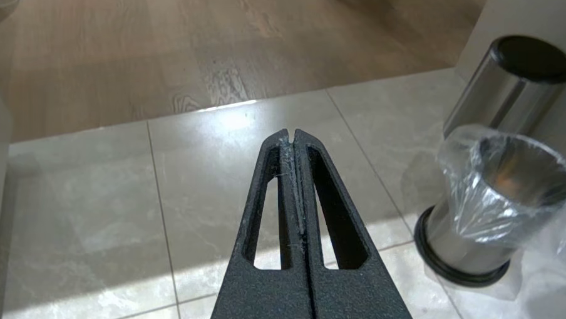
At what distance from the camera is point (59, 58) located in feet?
4.933

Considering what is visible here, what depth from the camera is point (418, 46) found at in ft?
5.578

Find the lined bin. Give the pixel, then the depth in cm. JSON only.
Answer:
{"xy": [494, 203], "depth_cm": 78.1}

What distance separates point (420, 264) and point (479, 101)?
48.8cm

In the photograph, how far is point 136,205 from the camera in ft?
3.517

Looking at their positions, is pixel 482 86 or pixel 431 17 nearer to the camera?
pixel 482 86

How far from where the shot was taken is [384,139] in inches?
51.88

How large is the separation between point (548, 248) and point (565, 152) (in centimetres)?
52.9

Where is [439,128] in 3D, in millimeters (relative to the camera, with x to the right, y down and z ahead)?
(507, -98, 1368)

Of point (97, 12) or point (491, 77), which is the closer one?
point (491, 77)

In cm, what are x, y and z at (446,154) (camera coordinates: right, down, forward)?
(35.8, -1.0, 92.4)

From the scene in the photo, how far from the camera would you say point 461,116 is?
1251 millimetres

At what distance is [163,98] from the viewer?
138.9 centimetres

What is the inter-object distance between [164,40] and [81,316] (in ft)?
3.691

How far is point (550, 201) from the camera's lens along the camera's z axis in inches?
33.80

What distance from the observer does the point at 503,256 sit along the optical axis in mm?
935

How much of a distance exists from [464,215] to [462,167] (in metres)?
0.107
